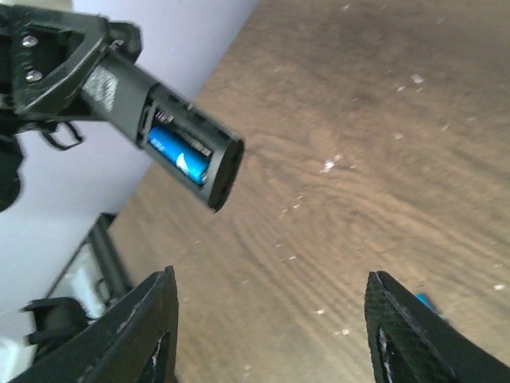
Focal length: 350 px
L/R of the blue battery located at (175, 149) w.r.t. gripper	left
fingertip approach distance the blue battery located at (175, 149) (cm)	8.5
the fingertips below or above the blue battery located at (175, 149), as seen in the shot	below
